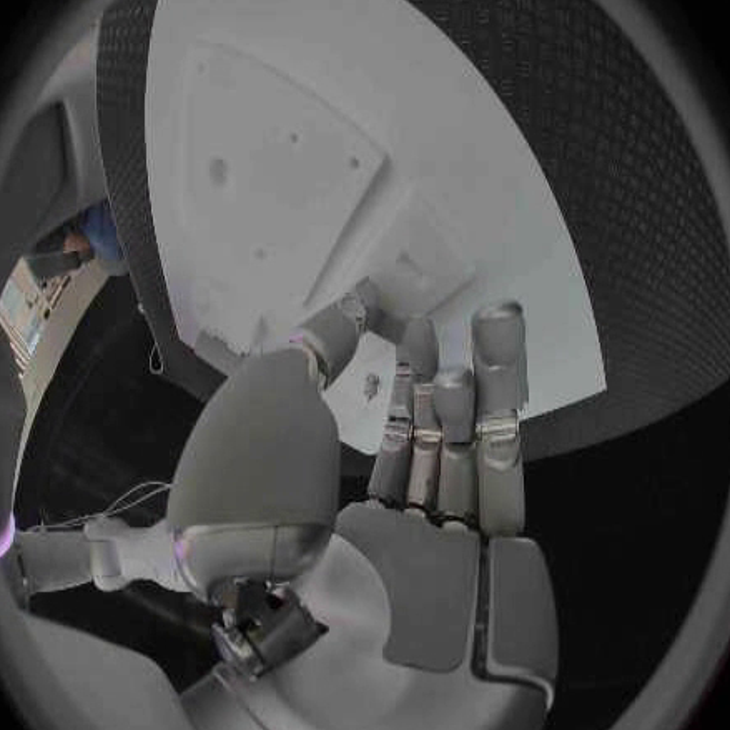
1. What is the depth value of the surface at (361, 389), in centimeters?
24 centimeters
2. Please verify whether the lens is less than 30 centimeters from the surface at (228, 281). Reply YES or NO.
YES
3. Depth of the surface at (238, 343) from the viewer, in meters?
0.21 meters
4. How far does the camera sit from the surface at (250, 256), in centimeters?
14 centimeters
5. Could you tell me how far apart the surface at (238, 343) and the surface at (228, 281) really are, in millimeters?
62 millimeters
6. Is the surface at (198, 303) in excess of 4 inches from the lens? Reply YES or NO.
YES
